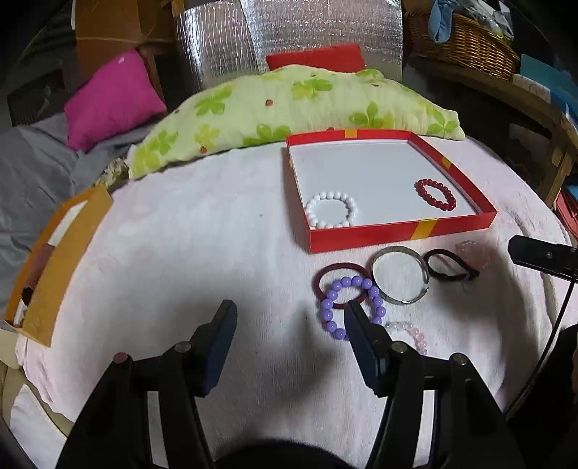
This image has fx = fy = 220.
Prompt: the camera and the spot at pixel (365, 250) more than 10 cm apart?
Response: Yes.

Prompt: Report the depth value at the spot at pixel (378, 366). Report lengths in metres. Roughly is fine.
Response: About 0.07 m.

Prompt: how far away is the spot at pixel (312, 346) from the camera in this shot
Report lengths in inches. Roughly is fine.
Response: 6 in.

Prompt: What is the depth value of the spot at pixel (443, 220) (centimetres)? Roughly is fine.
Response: 19 cm from the camera.

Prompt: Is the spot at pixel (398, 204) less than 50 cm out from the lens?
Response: Yes.

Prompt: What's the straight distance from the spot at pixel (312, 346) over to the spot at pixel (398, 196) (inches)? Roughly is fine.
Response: roughly 8 in

